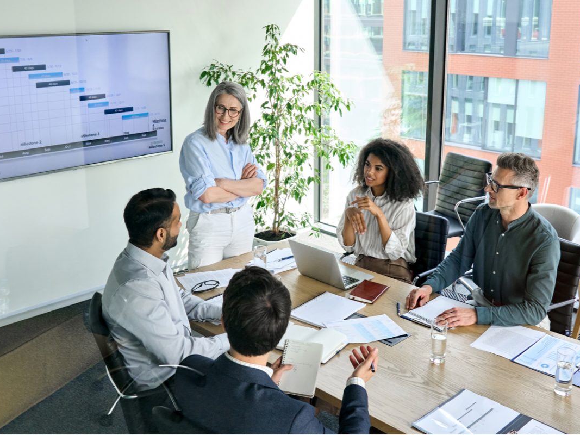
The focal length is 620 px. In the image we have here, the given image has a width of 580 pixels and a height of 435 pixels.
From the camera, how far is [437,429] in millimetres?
1879

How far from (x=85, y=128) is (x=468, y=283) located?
8.26ft

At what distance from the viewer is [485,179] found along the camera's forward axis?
15.0 feet

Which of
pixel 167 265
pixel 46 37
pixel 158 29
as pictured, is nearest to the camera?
pixel 167 265

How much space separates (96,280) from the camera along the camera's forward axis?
3941 millimetres

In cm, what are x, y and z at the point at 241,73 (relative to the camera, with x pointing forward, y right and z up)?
(504, -39, 117)

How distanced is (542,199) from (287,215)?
2042 mm

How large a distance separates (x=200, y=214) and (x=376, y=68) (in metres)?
2.61

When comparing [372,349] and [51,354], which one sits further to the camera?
[51,354]

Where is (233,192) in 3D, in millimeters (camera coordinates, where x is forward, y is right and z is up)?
(3707, -335, 150)

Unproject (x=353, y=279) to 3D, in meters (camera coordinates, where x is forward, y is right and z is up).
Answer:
(3.03, 0.31, -0.30)

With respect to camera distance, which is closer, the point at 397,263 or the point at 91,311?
the point at 91,311

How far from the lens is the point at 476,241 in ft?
10.0

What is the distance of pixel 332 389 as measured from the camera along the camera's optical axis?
6.93 feet

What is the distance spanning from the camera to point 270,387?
1710mm

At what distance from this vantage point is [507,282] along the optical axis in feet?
9.45

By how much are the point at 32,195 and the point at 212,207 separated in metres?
1.00

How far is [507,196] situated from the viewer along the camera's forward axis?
2.77 m

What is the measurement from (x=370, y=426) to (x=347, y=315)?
703mm

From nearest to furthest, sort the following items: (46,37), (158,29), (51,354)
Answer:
(51,354), (46,37), (158,29)

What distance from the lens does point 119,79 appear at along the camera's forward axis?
4.15 m

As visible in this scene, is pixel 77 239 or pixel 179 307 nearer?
pixel 179 307

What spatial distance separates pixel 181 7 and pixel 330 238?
2595 mm
